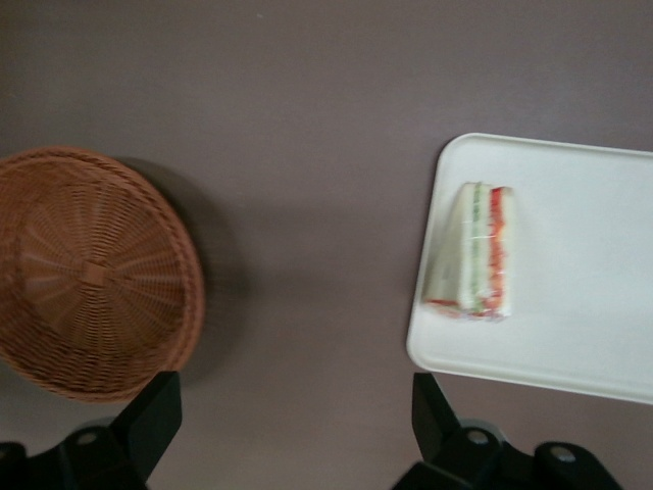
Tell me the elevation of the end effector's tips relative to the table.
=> About 29.1cm
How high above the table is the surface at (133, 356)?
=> About 1.9cm
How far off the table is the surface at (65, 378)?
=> About 4.1cm
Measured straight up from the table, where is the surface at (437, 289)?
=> About 1.6cm
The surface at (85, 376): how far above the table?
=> About 3.4cm
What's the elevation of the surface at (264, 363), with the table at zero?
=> About 0.0cm
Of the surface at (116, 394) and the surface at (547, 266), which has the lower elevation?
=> The surface at (547, 266)
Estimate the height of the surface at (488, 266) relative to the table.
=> About 4.2cm
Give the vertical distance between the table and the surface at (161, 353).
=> About 3.5cm
